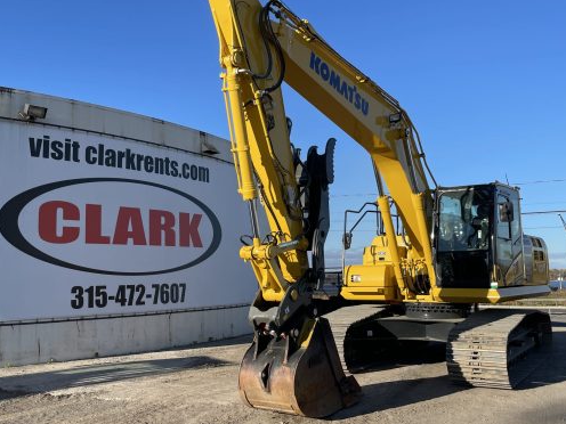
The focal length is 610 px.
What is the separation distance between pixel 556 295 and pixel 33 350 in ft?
92.0

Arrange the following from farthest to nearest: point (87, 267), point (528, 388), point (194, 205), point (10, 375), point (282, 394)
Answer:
1. point (194, 205)
2. point (87, 267)
3. point (10, 375)
4. point (528, 388)
5. point (282, 394)

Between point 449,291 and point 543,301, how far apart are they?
19183 mm

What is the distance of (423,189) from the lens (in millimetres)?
10563

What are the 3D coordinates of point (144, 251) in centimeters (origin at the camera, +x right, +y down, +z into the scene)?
(-310, 88, 1360)

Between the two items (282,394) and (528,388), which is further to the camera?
(528,388)

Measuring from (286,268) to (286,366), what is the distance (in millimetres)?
1084

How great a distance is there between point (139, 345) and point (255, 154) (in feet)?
25.6

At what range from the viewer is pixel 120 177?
1337cm

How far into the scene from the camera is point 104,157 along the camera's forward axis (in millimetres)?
13161

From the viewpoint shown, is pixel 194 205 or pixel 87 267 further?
pixel 194 205

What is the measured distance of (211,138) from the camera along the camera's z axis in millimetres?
15540

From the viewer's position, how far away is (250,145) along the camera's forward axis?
22.9 feet

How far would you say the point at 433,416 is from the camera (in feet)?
23.3

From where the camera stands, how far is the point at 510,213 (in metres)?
10.5

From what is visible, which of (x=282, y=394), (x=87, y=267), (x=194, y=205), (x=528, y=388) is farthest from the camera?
(x=194, y=205)

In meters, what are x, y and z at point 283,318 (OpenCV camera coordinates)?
(0.01, 1.15, 6.54)

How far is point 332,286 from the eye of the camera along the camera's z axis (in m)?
12.9

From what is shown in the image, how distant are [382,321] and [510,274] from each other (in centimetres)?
235

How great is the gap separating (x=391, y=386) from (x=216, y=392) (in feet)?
8.31

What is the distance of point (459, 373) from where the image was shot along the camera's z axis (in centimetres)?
868

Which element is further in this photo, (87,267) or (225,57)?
(87,267)

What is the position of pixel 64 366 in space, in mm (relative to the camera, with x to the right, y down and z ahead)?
(-4141, 2928, 11573)
